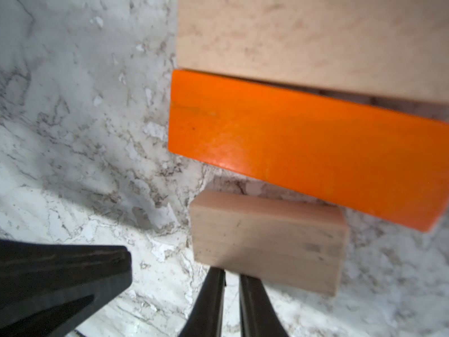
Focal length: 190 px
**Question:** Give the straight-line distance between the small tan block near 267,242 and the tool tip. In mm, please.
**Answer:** approx. 37 mm

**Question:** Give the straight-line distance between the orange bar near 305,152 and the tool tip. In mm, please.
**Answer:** approx. 70 mm

